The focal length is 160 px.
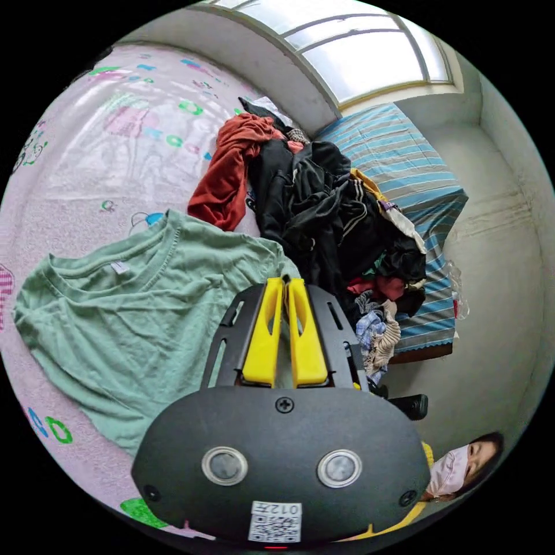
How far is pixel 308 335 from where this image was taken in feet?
0.258

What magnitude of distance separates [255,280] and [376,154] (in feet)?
4.719

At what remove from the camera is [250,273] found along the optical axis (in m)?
0.312

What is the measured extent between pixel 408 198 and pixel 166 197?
4.322ft

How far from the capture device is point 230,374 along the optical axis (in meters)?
0.061

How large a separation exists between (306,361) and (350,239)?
637 mm

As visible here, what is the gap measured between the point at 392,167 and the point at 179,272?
4.750ft

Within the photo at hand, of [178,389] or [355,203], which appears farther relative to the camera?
[355,203]

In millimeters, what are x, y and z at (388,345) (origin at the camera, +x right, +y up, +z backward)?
(438, -253, -537)

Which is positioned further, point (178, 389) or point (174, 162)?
point (174, 162)

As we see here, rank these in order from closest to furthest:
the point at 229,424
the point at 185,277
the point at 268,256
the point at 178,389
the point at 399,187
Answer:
the point at 229,424, the point at 178,389, the point at 185,277, the point at 268,256, the point at 399,187

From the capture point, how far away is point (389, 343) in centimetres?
53.6

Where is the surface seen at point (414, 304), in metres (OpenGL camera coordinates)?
(0.843, -0.137, -0.795)

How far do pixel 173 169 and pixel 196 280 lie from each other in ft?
0.762

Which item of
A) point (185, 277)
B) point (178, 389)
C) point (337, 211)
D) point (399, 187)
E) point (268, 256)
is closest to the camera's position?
point (178, 389)

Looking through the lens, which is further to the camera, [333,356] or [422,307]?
[422,307]

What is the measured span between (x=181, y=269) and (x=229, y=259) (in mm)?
88

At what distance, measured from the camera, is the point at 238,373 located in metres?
0.063

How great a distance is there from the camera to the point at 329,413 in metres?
0.043

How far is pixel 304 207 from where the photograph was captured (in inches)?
15.58

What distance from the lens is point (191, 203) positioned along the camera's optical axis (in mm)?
245

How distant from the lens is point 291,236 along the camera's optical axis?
14.30 inches

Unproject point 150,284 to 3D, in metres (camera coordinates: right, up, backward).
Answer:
(-0.174, -0.002, -0.178)
